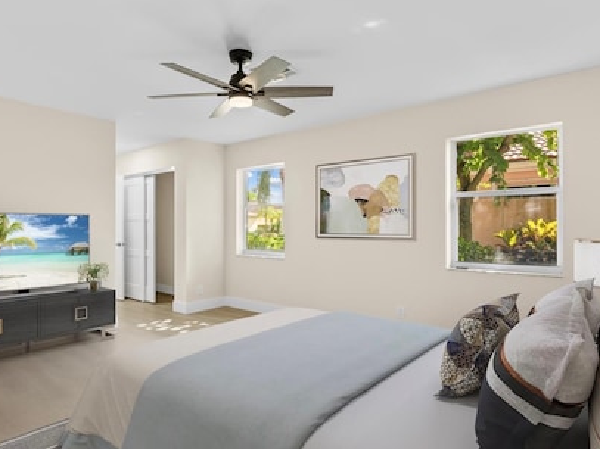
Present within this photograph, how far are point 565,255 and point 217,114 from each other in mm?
3113

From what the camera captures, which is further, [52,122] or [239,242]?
[239,242]

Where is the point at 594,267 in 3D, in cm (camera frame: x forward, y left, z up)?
(268, -183, -27)

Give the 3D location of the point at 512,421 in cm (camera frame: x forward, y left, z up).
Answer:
(111, -54, -51)

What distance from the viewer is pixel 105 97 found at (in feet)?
13.2

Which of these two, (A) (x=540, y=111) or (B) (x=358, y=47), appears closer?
(B) (x=358, y=47)

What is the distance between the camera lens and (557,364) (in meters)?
1.08

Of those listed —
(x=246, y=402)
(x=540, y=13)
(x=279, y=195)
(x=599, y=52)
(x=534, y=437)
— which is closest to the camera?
(x=534, y=437)

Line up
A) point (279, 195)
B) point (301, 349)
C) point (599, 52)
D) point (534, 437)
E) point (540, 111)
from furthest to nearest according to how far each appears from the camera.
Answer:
1. point (279, 195)
2. point (540, 111)
3. point (599, 52)
4. point (301, 349)
5. point (534, 437)

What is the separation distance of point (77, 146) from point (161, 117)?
0.97 metres

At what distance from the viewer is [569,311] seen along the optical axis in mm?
1359

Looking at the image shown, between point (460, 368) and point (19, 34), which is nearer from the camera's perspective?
point (460, 368)

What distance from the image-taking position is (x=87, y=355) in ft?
12.6

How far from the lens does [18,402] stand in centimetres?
282

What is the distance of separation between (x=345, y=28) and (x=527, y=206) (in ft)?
8.05

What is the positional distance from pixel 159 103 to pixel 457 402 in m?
3.83

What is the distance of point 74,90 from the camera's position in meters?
3.80

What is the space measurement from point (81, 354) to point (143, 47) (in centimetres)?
282

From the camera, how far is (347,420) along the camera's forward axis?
1.46 metres

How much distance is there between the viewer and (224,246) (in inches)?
251

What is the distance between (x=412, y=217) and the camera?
4.49 metres

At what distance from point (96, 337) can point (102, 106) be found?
246 centimetres

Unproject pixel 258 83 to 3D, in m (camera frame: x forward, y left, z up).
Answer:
(2.77, 0.28, 0.94)
